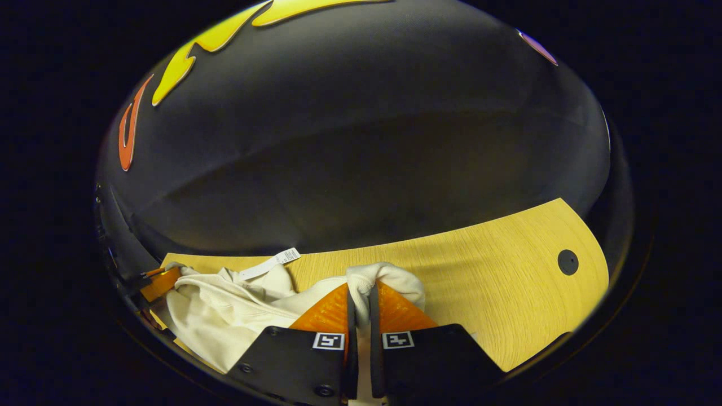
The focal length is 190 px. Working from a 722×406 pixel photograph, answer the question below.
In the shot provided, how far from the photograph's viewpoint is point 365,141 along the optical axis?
166mm

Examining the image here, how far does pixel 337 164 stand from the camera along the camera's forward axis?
0.182 metres

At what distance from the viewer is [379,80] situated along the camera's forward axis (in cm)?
12.4

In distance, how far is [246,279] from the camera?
231 mm

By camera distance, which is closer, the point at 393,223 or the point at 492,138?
the point at 492,138

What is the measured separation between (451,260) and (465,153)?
0.145 meters

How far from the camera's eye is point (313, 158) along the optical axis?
177 millimetres

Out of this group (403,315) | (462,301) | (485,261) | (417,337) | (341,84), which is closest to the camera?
(417,337)

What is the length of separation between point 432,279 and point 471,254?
2.54 inches

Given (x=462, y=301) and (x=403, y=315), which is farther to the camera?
(x=462, y=301)

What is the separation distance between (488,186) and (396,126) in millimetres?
154

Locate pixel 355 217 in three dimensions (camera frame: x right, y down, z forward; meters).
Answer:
(-0.008, 0.014, 0.231)

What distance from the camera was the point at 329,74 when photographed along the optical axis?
11.9 cm

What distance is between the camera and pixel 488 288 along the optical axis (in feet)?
0.486

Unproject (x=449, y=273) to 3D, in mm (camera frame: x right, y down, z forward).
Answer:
(103, 87, 183)

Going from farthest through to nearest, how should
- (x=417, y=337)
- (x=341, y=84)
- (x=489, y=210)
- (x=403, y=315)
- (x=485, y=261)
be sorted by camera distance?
1. (x=489, y=210)
2. (x=485, y=261)
3. (x=341, y=84)
4. (x=403, y=315)
5. (x=417, y=337)

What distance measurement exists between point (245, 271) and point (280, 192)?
0.179 metres

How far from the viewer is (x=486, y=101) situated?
0.411 ft

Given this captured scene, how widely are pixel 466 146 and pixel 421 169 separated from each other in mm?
61

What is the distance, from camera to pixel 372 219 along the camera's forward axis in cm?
23.2

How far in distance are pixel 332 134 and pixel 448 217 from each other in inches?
7.50

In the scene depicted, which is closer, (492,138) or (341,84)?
(341,84)

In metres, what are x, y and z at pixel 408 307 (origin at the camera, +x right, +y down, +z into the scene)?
(0.030, 0.071, 0.096)
